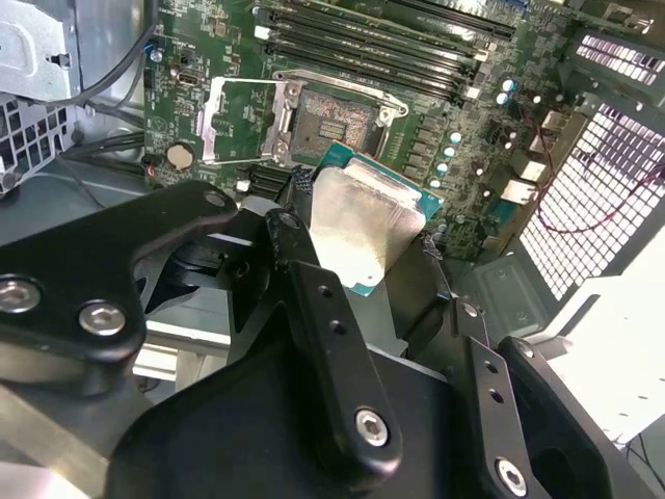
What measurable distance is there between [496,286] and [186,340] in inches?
8.74

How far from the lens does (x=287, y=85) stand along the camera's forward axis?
29.4 cm

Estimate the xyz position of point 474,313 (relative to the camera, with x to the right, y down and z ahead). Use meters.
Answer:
(0.040, 0.018, 0.115)

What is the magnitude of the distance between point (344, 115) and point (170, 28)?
0.134 m

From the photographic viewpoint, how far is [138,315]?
0.065 m

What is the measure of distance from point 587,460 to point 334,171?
0.330 feet

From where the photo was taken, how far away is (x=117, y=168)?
1.173 ft

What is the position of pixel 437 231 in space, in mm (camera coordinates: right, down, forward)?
(95, -14, 366)

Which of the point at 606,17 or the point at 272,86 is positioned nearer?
the point at 606,17

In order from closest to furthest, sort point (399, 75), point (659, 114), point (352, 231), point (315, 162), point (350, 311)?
point (350, 311) → point (352, 231) → point (659, 114) → point (399, 75) → point (315, 162)

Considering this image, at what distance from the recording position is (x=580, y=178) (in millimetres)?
271

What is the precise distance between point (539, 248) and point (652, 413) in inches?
16.76

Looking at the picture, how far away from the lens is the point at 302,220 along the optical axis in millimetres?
123

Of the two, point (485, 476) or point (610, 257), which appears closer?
point (485, 476)

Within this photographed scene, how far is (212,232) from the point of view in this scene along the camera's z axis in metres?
0.099

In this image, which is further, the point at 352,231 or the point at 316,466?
the point at 352,231

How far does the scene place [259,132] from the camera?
12.64 inches

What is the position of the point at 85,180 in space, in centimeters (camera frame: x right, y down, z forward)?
(-20.4, -5.6, 34.1)

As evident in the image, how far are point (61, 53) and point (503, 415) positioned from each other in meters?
0.260

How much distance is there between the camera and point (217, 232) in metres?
0.101

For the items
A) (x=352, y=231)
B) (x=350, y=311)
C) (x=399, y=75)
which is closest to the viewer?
(x=350, y=311)

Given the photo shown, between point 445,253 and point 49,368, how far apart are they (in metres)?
0.358

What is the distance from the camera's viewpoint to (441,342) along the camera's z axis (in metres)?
0.107
